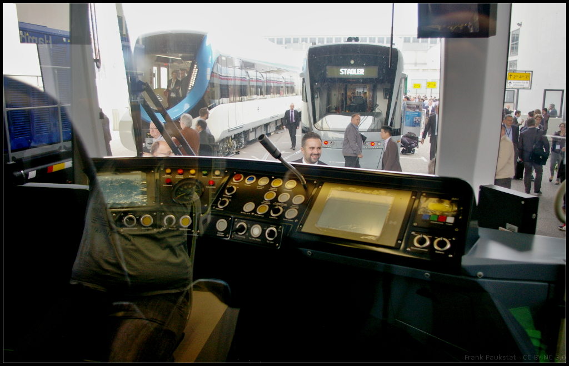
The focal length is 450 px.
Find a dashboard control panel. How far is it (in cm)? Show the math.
Position in the image: (297, 209)
Edge pixels: (103, 186), (475, 231)
Span in the image = sqrt((475 - 103)^2 + (231 - 186)^2) = 375 px
Physical span ≈ 117.3 cm
Depth = focal length * physical span / span in the image = 450 * 117.3 / 375 = 140.8 cm
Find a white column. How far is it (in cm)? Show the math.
Position in the image: (473, 103)
Edge pixels: (476, 196), (498, 4)
Span in the image = sqrt((498 - 476)^2 + (196 - 4)^2) = 193 px
Physical span ≈ 63.9 cm
Depth = focal length * physical span / span in the image = 450 * 63.9 / 193 = 149.0 cm
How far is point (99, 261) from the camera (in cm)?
128.7
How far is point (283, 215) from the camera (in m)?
1.40
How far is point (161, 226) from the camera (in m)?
1.44
